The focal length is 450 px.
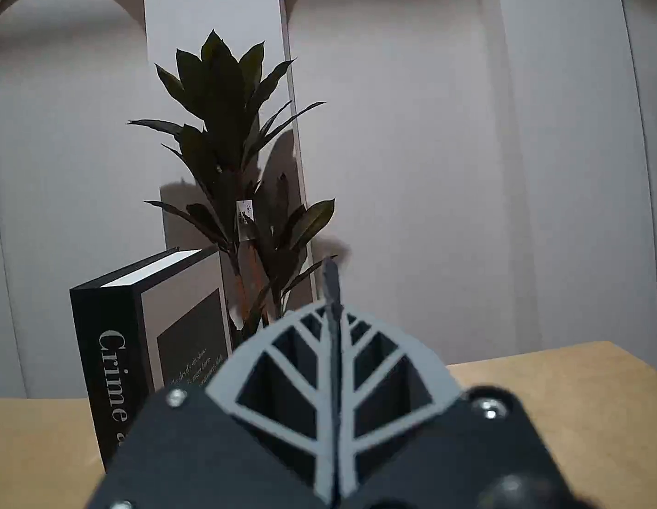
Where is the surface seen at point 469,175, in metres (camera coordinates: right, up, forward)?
(0.552, 0.298, 1.715)

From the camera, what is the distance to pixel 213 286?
15.48 inches

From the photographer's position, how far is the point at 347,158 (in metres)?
1.726

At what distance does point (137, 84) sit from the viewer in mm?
1674

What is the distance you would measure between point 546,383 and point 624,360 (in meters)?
0.134

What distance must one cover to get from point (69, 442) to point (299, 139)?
133.9 cm

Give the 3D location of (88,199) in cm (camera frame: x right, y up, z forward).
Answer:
(-96.1, 20.2, 174.1)

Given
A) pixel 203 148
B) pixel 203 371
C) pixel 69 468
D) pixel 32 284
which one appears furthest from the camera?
pixel 32 284

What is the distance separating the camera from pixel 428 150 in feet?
5.607

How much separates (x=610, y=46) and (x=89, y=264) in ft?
7.161

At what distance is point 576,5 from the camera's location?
4.710 feet

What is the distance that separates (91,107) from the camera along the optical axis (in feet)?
5.547

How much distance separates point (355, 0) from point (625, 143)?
1.167m

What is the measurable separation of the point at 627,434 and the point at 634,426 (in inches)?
0.79

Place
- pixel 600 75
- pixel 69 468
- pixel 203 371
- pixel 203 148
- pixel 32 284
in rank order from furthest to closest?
pixel 32 284 > pixel 600 75 > pixel 203 148 > pixel 69 468 > pixel 203 371

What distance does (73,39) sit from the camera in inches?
65.08

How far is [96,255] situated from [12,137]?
2.031 ft

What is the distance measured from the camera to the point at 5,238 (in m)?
1.776

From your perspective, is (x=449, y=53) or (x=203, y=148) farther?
(x=449, y=53)

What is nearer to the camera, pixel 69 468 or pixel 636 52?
pixel 69 468

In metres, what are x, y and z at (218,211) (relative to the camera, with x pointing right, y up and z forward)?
(-0.341, 0.123, 1.373)

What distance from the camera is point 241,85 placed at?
1234 millimetres

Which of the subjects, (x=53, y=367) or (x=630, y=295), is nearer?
(x=630, y=295)
